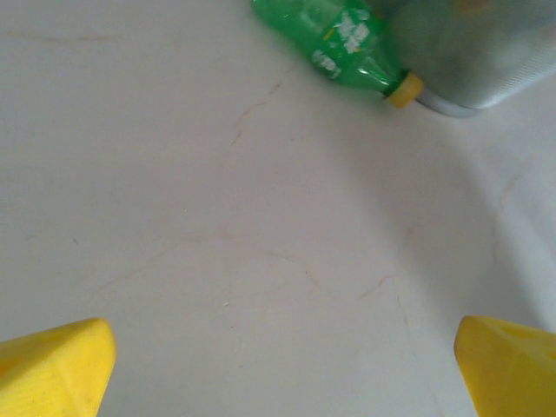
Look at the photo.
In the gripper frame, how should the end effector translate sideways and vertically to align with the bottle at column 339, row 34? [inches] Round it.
right: 2 in, up: 3 in
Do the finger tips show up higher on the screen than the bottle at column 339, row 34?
no
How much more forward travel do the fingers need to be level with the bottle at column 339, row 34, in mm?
231 mm
